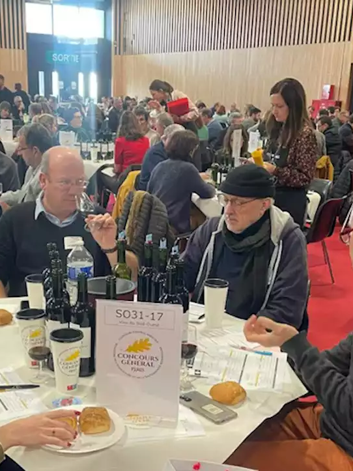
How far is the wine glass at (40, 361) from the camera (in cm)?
170.2
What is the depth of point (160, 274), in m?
1.959
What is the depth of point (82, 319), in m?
1.619
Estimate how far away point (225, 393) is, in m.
1.598
